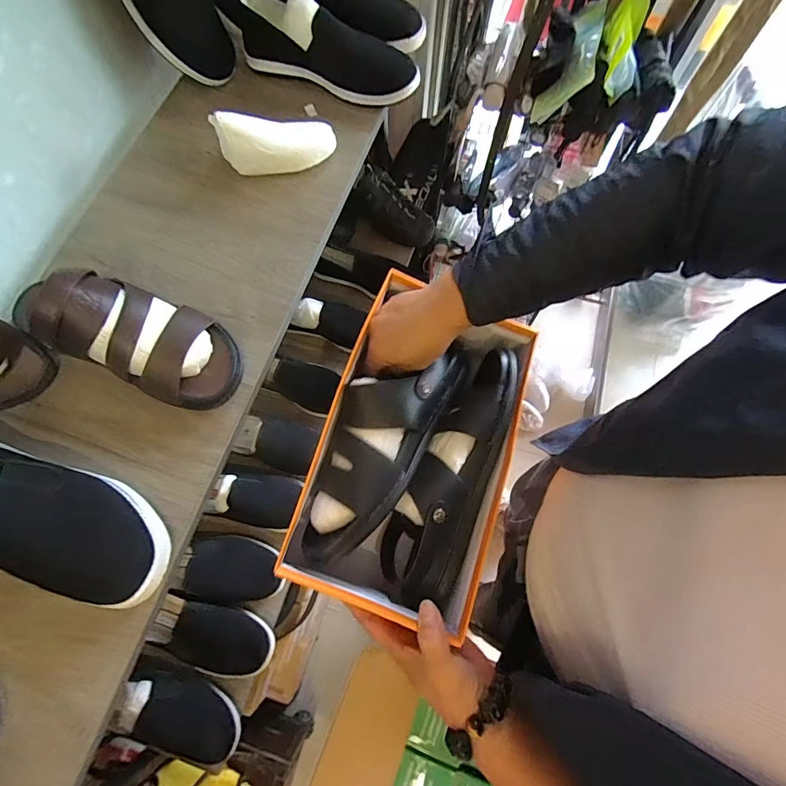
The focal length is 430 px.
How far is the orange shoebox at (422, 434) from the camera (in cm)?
44.4
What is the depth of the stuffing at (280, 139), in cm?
53.3
